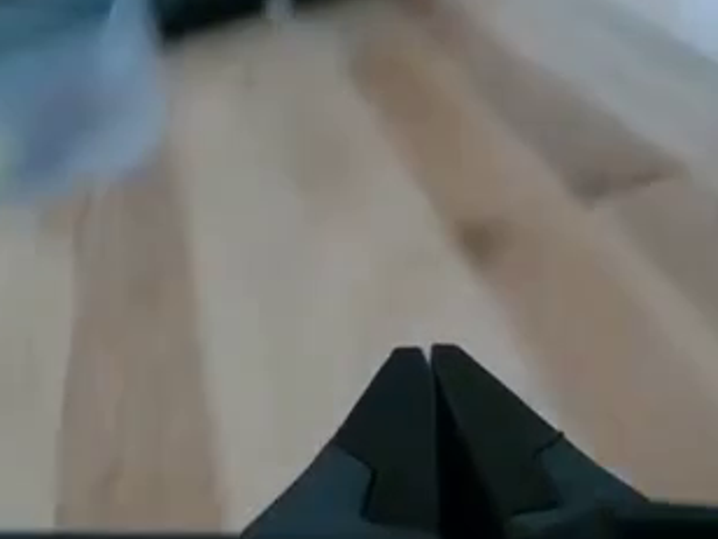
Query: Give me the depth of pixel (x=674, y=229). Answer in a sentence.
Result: It's 231 millimetres away.
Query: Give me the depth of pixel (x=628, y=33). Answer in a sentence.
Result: It's 336 millimetres away.
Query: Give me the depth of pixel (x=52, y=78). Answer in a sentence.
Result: It's 315 millimetres away.
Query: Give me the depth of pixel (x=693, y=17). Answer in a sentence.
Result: It's 331 millimetres away.
